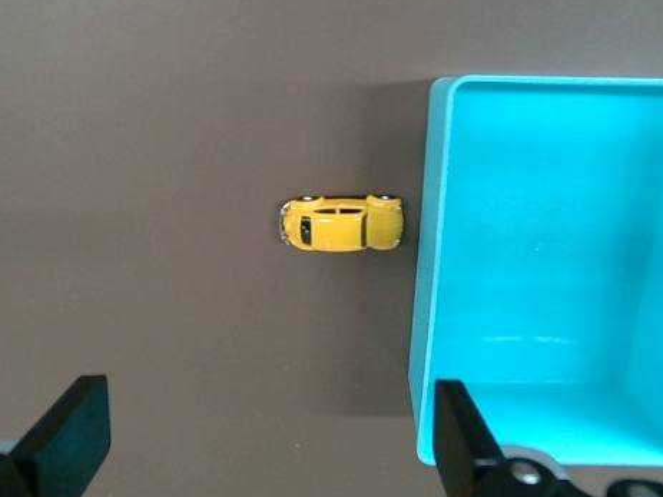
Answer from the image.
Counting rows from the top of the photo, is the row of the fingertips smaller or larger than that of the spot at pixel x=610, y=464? smaller
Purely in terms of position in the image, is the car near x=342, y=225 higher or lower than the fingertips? higher
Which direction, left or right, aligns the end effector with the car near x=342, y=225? right
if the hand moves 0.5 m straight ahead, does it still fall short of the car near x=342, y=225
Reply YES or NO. NO
